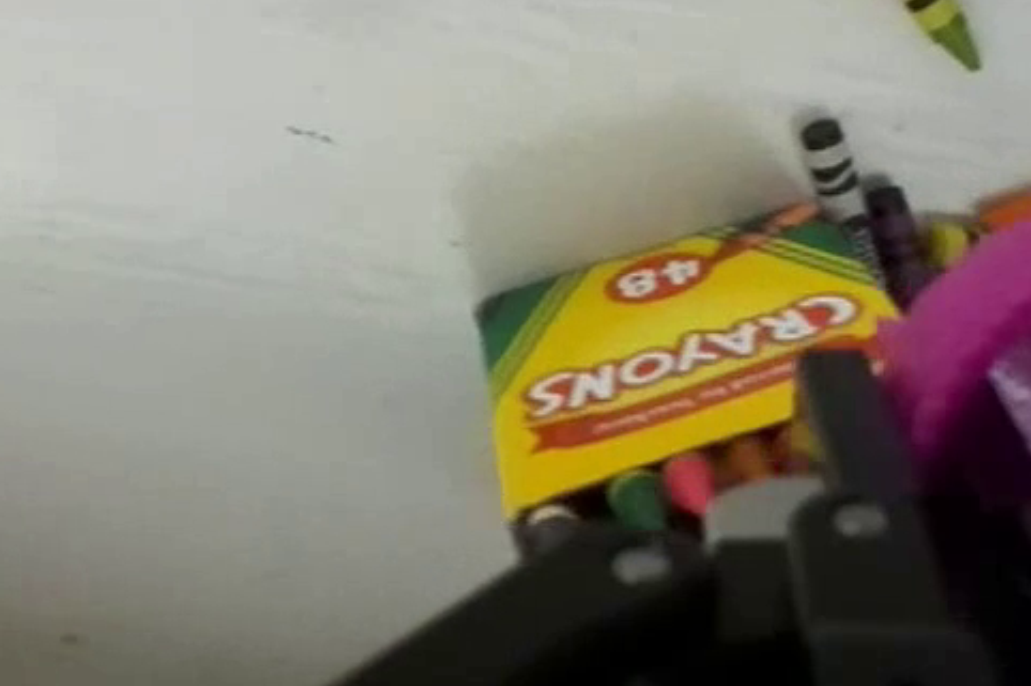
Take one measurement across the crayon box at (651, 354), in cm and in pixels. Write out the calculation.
Physical size ≈ 7.4 cm
Edges: (493, 409), (876, 278)
Size in the image = √((876 − 493)² + (409 − 278)²) = 405 px
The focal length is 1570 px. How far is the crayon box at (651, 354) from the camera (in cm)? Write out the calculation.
Depth = focal length × physical size / size in the image = 1570 × 7.4 / 405 = 28.7 cm
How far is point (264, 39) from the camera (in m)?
0.30
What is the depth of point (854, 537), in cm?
12.5
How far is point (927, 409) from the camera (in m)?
0.15
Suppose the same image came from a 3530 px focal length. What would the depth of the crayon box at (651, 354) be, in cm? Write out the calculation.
Depth = focal length × physical size / size in the image = 3530 × 7.4 / 405 = 64.5 cm
